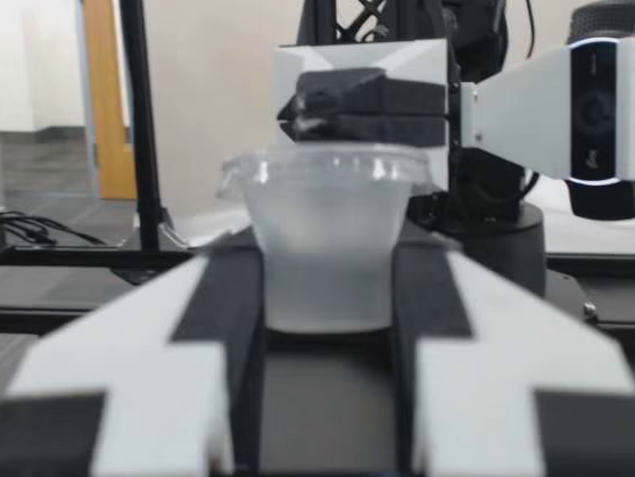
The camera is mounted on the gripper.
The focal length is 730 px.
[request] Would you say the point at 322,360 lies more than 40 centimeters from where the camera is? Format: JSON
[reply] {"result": true}
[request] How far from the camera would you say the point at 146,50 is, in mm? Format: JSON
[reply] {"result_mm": 883}
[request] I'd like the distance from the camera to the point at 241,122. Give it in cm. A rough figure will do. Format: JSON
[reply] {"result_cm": 95}
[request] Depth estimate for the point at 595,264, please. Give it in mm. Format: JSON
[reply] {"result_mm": 832}
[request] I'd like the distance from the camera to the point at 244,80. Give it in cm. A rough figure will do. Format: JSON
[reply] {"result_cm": 93}
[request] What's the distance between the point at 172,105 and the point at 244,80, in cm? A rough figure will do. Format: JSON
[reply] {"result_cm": 10}
